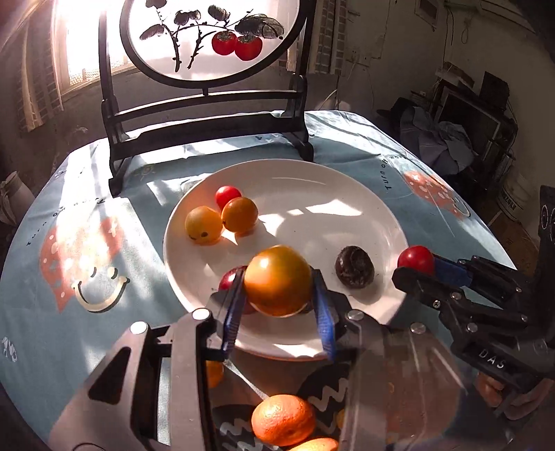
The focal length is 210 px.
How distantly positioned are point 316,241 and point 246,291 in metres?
0.143

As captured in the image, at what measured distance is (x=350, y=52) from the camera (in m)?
0.809

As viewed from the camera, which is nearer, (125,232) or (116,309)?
(116,309)

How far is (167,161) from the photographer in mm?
334

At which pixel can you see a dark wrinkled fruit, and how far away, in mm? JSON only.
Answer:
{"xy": [354, 266], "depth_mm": 186}

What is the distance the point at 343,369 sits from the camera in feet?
0.465

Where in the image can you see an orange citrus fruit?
(283, 419)

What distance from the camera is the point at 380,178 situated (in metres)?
0.335

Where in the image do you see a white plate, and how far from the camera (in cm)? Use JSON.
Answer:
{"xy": [312, 222], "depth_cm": 25.5}

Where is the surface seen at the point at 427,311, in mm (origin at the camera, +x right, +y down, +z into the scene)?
(167, 101, 178)

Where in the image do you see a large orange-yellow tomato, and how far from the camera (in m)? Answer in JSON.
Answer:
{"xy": [273, 288], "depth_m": 0.099}

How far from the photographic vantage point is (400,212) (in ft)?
0.908

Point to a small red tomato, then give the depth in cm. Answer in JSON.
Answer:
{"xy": [227, 194], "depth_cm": 23.8}

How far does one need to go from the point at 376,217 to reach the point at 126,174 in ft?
1.335

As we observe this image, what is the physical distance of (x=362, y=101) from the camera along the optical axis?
102.1cm

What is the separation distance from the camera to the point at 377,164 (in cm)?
36.7

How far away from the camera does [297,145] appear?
0.388 meters

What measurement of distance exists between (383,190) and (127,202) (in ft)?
1.271

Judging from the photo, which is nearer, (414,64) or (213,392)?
(213,392)

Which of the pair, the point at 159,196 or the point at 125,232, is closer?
the point at 125,232

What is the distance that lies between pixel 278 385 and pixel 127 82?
1061 millimetres

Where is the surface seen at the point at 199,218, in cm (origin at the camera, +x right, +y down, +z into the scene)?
(-7.5, -0.2, 19.8)
